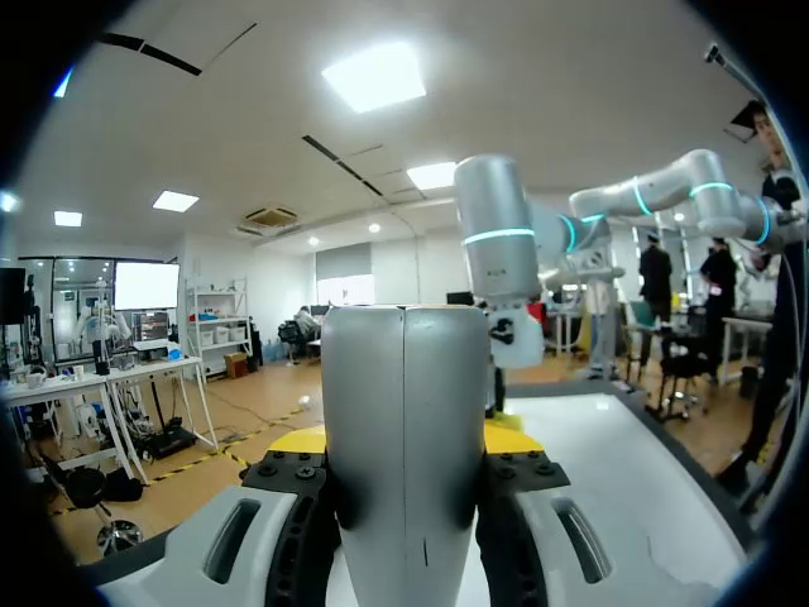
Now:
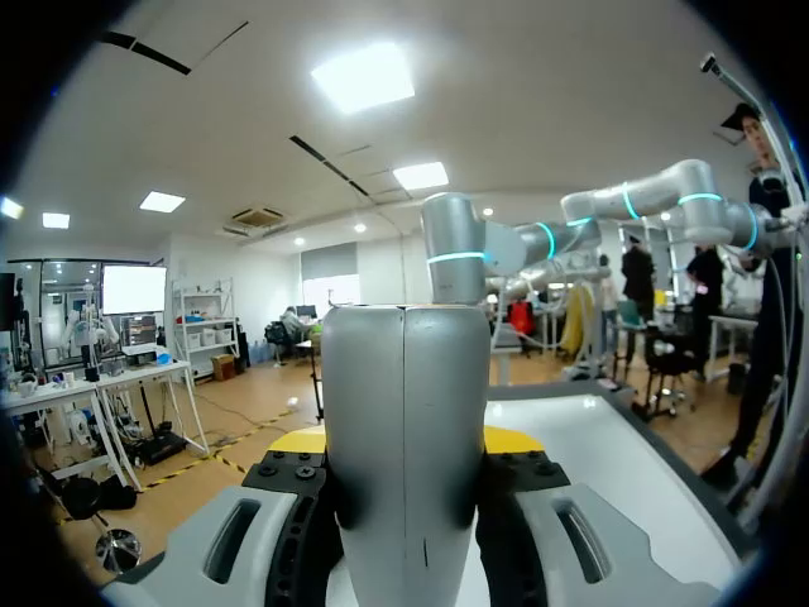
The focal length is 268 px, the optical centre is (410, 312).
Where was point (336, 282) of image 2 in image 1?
[351, 282]
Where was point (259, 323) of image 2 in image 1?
[273, 322]
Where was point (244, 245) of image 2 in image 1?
[258, 245]
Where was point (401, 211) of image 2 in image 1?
[415, 211]
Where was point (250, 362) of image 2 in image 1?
[263, 360]
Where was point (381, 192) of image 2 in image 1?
[395, 192]
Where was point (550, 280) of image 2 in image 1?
[564, 279]
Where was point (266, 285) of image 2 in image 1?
[280, 284]
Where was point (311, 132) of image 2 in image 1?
[323, 131]
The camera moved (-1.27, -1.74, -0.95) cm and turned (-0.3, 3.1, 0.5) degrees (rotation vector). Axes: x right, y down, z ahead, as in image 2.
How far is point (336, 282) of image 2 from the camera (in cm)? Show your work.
Match in image 1: (351, 282)
Lens distortion: small
With the camera's turn undone = (351, 282) rotated by (0.3, -3.1, -0.5) degrees = (335, 281)
Shift in x = 335 - 336 = -1 px, too small to triangulate
Depth by eye ~ 526.5 cm
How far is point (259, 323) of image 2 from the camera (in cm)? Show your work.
Match in image 1: (273, 322)
Lens distortion: too large to triangulate
Depth by eye ~ 486.4 cm
